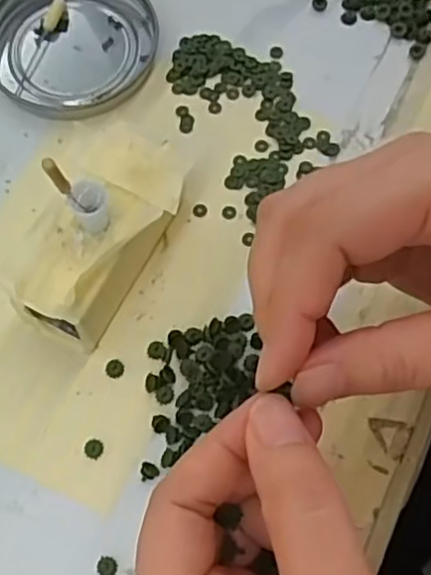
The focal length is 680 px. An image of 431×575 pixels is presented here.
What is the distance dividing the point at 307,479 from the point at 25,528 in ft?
0.414

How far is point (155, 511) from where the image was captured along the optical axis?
0.179m

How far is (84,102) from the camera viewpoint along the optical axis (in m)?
0.314

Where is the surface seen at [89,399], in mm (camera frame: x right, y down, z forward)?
(-50, 44, 261)

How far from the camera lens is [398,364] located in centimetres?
18.4

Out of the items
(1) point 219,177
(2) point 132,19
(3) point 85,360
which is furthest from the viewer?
(2) point 132,19

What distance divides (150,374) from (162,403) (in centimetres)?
1.2

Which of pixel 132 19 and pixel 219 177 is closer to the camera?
pixel 219 177

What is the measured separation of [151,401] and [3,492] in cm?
6.5

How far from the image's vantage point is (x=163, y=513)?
17.8 cm

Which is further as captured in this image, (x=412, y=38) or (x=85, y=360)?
(x=412, y=38)

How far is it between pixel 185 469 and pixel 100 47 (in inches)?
8.76

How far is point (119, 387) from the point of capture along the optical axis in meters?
0.262

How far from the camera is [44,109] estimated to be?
311mm

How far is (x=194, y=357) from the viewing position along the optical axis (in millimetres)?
264

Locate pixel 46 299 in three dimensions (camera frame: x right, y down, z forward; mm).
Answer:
(-61, 5, 241)

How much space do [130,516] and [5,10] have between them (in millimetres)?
240

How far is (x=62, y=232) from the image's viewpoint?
253mm

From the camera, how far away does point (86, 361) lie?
0.266 m

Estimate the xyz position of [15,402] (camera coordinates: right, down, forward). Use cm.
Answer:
(-7.9, 4.6, 26.0)

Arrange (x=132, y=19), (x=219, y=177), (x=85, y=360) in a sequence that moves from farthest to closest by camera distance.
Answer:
(x=132, y=19) > (x=219, y=177) > (x=85, y=360)

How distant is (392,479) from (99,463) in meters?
0.109
